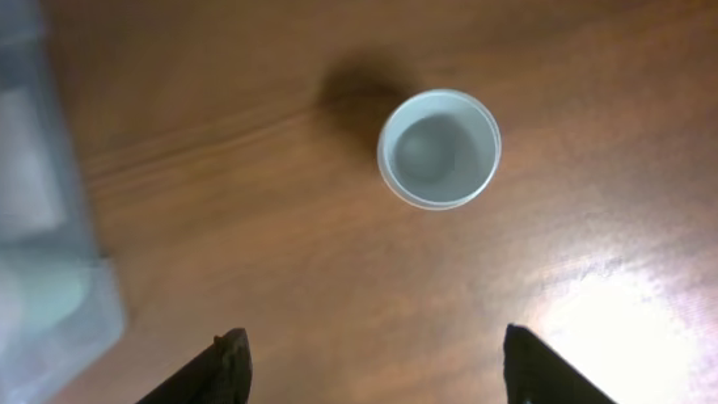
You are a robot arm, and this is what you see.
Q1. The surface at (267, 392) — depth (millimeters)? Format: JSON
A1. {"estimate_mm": 376}

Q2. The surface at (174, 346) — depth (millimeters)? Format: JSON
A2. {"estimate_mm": 376}

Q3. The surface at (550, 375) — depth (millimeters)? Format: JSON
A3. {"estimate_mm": 71}

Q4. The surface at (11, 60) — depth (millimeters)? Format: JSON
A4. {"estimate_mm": 362}

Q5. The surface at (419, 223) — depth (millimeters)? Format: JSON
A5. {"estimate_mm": 358}

